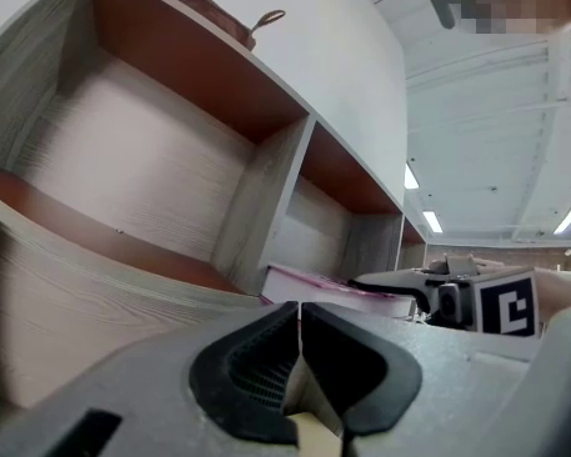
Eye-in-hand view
- From the viewpoint of this shot, is pixel (470, 242) under 200 centimeters away?
= No
- Now find how far pixel (250, 90) is from pixel (416, 132). Use centimeters. Number only.
= 248
- So how far away from us is pixel (416, 132) in this picture (centimeters)? Number only.
= 179
- Tell me if pixel (421, 211) is nearer to the camera than 540 centimeters.
= Yes
- Along the camera's depth axis, how much farther is pixel (441, 201) than pixel (427, 59) (centimeters)? Number only.
= 188
